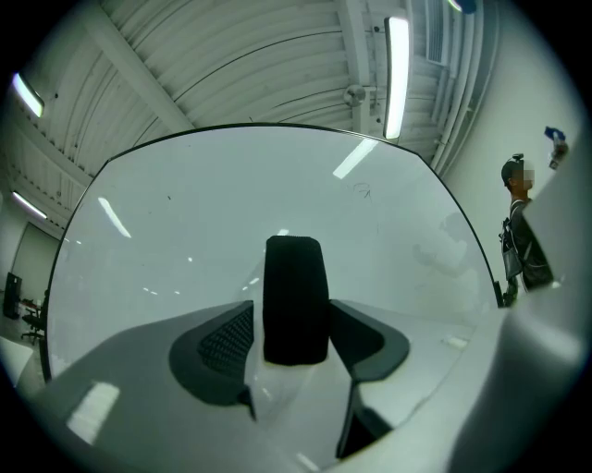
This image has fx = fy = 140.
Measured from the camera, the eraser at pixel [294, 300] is 3.5 in away.
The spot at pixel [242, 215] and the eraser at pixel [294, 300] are 4.4 in apart.
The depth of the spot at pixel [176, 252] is 4.8 in.
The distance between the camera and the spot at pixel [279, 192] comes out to 7.0 in.
